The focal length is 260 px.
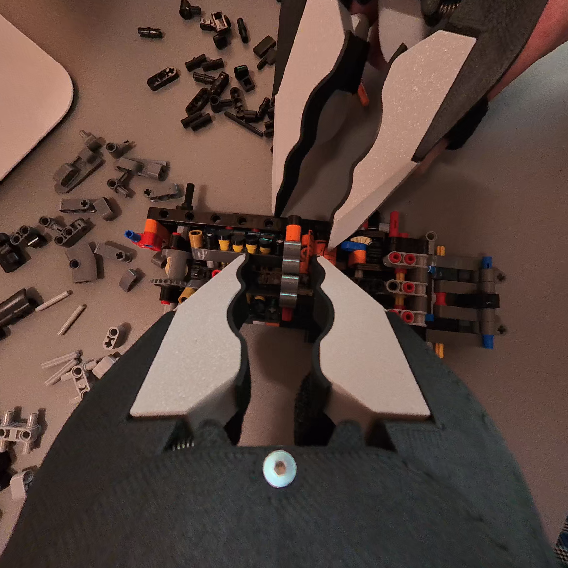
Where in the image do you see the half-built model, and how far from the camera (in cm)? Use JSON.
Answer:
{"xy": [290, 266], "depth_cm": 12.6}

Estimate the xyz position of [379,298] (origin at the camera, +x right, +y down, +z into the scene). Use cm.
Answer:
(5.5, 0.9, 15.3)

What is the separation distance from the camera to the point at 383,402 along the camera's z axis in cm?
6.5

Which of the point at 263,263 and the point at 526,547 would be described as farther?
the point at 263,263

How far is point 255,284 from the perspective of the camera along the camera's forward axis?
5.94 inches

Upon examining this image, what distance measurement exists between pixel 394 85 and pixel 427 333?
13.1cm

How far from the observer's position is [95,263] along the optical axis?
179 millimetres

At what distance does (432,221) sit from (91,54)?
281 millimetres

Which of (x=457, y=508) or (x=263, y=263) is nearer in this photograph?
(x=457, y=508)

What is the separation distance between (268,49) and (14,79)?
18.8 centimetres

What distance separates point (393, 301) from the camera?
5.98 inches

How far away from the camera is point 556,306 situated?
0.577 ft

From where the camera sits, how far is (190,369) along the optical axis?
73mm

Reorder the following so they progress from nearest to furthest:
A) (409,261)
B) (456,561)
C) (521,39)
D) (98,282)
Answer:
(456,561) < (521,39) < (409,261) < (98,282)

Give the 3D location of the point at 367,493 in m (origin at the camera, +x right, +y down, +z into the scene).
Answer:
(0.015, 0.036, 0.046)

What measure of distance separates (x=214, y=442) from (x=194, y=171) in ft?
0.598

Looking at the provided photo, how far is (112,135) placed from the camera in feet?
0.632

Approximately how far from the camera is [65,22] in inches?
7.97
